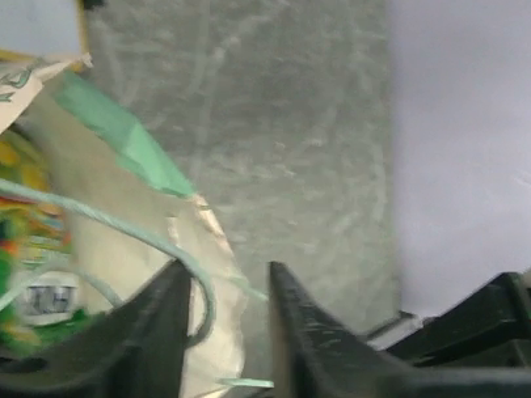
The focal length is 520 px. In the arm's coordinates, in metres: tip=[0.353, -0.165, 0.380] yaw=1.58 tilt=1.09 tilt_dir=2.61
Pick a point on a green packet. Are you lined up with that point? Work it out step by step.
Green packet: pixel (17, 233)
Where the gripper would land, going straight down: (2, 237)
Offset right in the picture ≈ 0.009 m
Offset up in the picture ≈ 0.002 m
Picture right, in the arm's axes = (cos(yaw), sin(yaw)) = (cos(1.58), sin(1.58)) = (-0.009, 1.000)
Picture up, in the arm's axes = (-sin(yaw), cos(yaw)) = (-1.000, -0.009)
Move = offset right · picture right + offset up · picture up = 0.009 · (-0.009, 1.000) + 0.002 · (-1.000, -0.009) = (-0.002, 0.009) m
New position = tip + move = (0.353, -0.165) + (-0.002, 0.009) = (0.351, -0.156) m
Distance to move = √((-0.002)² + 0.009²) = 0.009 m
Lined up (within 0.02 m)? 0.009 < 0.02, so yes
